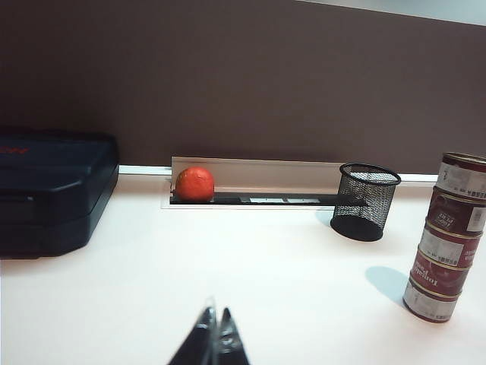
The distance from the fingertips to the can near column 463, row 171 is 32.0 cm.
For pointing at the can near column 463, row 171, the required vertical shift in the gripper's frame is down.
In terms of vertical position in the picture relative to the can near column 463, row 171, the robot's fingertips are further down.
